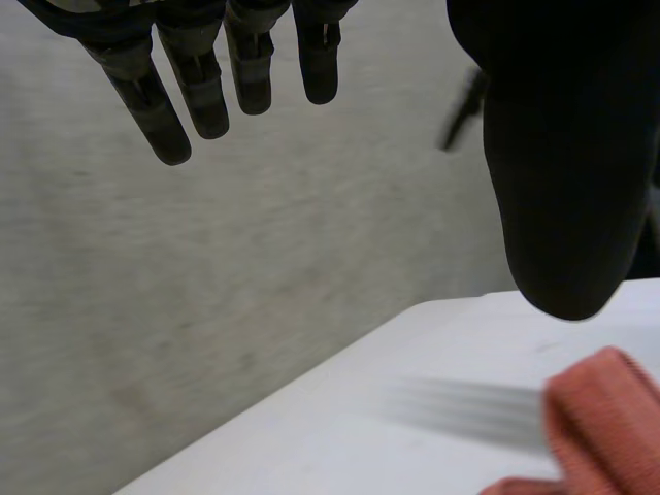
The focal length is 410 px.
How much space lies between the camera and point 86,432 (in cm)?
52.6

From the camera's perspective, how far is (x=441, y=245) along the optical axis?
1.04 metres

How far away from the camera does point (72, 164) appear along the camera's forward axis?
0.56 meters

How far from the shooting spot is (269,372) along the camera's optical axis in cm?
69.8

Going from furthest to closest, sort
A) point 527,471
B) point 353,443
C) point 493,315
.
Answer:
point 493,315, point 353,443, point 527,471

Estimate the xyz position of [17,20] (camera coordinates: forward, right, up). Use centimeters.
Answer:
(55.2, -43.0, 31.7)

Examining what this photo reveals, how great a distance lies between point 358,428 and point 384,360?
19.9 cm

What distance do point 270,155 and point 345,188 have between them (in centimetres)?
18.5

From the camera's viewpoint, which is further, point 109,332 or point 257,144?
point 257,144

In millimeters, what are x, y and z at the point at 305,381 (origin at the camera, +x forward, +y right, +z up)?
(696, -43, -224)

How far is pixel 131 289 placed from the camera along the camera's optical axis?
23.08 inches

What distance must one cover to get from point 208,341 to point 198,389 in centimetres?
7.3

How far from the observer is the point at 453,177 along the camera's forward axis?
1.12 m

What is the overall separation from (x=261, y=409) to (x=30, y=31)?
0.64 metres

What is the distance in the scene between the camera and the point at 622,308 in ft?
1.73

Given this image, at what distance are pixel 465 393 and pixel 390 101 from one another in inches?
30.15

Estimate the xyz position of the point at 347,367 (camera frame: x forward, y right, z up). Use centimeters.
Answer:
(68.8, 2.7, -19.8)

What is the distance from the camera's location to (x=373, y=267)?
88.5cm

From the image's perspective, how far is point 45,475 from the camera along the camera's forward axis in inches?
19.50

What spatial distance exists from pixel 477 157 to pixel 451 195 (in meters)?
0.21

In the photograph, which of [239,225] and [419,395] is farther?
[239,225]

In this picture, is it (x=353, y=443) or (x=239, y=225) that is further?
(x=239, y=225)

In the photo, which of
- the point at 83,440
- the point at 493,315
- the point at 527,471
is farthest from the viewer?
the point at 493,315
